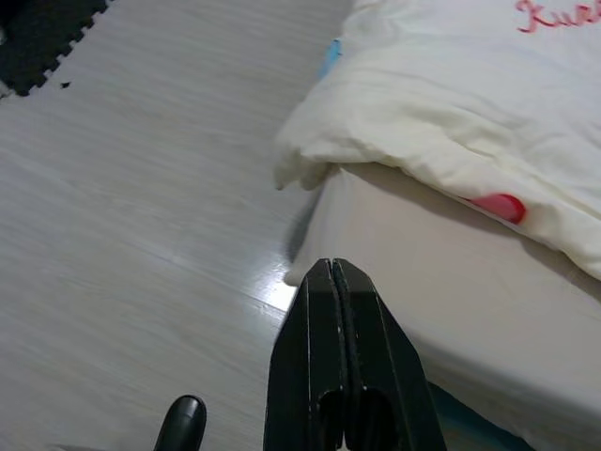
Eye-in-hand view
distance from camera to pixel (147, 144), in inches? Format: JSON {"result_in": 34.7}
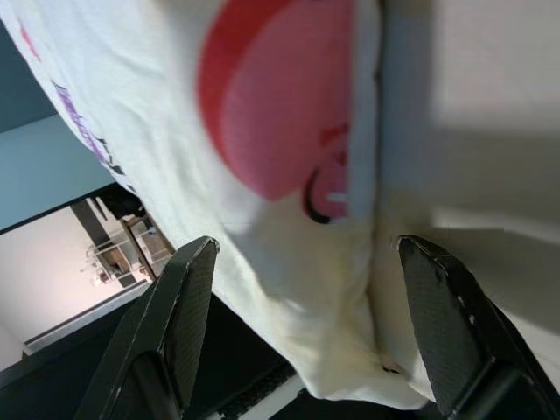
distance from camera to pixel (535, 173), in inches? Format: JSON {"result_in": 2.9}
